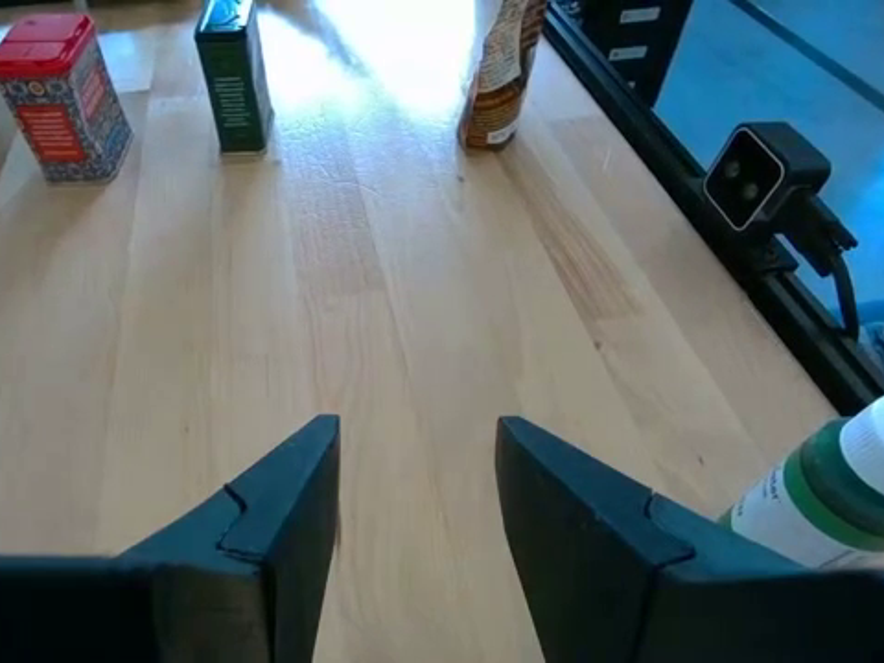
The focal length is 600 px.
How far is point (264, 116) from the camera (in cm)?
39.7
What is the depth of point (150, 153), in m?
0.409
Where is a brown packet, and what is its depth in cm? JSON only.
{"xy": [488, 122], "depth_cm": 38.2}
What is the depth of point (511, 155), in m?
0.398
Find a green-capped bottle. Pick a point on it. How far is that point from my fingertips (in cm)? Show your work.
Where the fingertips would meet: at (416, 441), depth ≈ 11.0 cm
Green-capped bottle: at (848, 500), depth ≈ 16.5 cm
Ahead = object depth - fingertip depth = 16.5 - 11.0 = 5.5 cm
Right of the fingertips ≈ 12.6 cm
Down from the fingertips ≈ 2.6 cm
Distance = sqrt(ahead^2 + right^2 + down^2) = sqrt(5.5^2 + 12.6^2 + 2.6^2) = 14.0 cm
